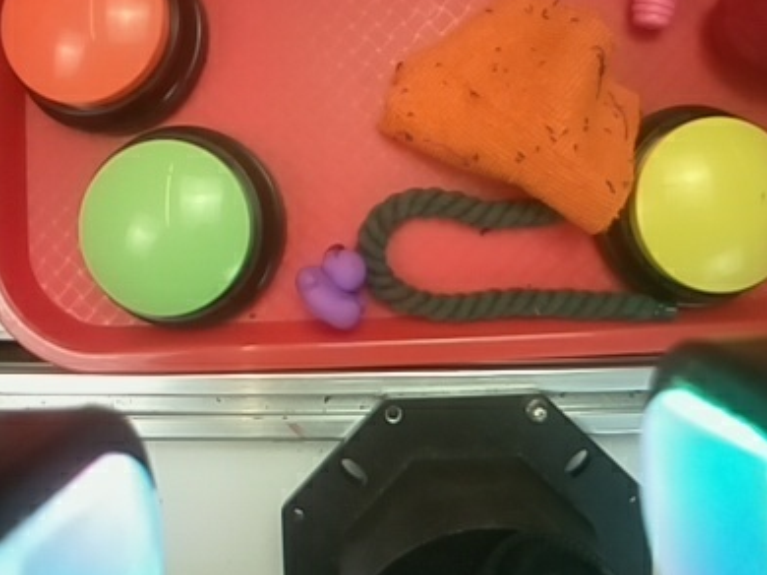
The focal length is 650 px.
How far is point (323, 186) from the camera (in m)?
0.284
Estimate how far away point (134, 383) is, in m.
0.270
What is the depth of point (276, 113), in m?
0.285
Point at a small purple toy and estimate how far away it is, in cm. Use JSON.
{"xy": [331, 292], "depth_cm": 25.7}
